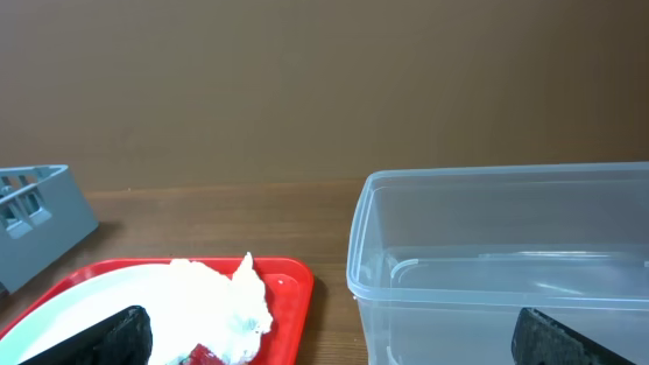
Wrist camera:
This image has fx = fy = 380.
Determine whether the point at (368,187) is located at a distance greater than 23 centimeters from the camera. Yep.
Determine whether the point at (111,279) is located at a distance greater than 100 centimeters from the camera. Nope.
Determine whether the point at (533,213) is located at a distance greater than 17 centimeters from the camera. Yep.
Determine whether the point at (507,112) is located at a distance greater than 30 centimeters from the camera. Yep.
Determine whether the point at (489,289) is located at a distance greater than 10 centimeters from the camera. Yep.
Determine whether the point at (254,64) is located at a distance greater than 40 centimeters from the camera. Yep.
